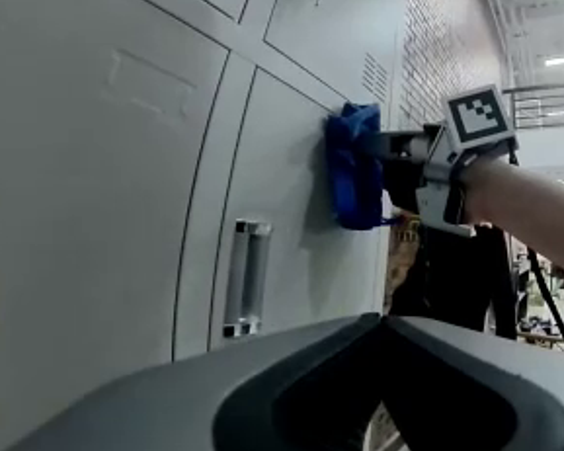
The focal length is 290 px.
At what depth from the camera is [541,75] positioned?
3.56 meters

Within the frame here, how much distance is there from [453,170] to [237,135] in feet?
0.70

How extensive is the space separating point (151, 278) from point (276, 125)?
0.581 ft

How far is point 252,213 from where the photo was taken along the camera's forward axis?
0.936 ft

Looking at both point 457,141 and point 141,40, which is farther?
point 457,141

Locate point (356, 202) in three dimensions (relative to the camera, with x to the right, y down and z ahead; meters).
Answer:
(0.090, -0.028, 0.357)

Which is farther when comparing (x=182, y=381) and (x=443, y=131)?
(x=443, y=131)

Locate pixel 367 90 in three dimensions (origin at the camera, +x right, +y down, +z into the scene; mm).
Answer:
(121, -203, 398)

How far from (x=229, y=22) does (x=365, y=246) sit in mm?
325

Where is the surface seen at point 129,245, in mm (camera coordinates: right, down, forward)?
(-109, 16, 217)

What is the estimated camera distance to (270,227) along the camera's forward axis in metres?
0.30

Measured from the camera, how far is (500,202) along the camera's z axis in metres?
0.24

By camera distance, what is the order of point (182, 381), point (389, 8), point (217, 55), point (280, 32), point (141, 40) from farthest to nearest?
point (389, 8) > point (280, 32) > point (217, 55) > point (141, 40) > point (182, 381)

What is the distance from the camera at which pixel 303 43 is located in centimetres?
30.3

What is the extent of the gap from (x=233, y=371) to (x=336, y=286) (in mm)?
307

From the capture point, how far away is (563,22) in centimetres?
261.0

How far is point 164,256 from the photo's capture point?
0.23 m

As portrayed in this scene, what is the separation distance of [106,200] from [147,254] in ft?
0.16

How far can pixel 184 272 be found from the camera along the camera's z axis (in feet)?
0.81

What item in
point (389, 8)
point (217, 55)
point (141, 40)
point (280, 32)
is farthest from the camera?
point (389, 8)

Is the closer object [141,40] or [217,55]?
[141,40]

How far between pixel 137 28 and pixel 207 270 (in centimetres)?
19.7

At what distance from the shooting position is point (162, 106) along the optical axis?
22.1cm
